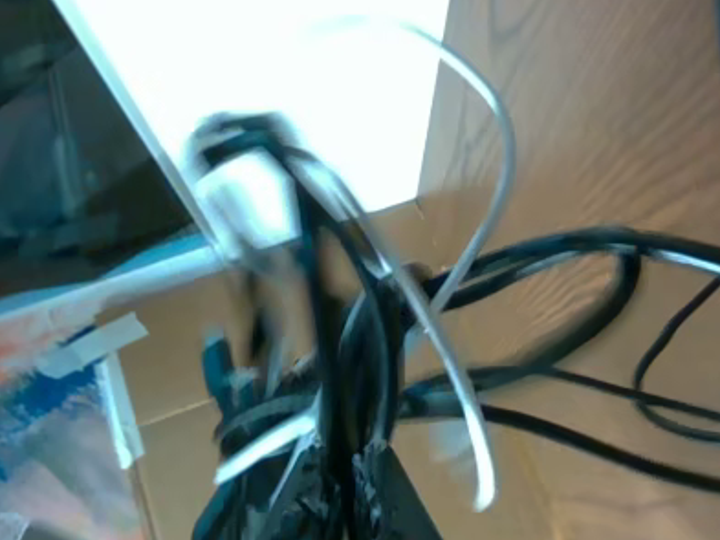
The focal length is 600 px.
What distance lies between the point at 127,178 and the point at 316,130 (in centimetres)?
49.3

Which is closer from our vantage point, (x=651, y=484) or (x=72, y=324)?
(x=651, y=484)

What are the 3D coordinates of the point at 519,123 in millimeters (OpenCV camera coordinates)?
(153, -141, 583)

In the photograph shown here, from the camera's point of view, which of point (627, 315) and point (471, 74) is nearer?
point (627, 315)

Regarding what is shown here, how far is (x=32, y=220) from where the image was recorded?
1082 mm

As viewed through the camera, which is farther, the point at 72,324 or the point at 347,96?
the point at 72,324

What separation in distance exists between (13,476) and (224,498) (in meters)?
0.933

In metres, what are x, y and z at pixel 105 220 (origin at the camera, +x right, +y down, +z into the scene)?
(-0.472, -0.091, 1.080)

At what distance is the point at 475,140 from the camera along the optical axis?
2.314 feet

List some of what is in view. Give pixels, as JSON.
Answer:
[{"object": "white cord", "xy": [508, 154]}]

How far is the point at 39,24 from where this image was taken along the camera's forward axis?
1224 mm

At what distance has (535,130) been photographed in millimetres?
554

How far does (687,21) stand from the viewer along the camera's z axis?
33.8 centimetres

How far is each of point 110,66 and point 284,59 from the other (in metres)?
0.181

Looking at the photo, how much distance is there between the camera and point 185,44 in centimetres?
57.9

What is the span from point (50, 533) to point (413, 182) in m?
0.893

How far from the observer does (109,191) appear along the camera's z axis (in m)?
1.098

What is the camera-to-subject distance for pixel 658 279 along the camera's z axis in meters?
0.447
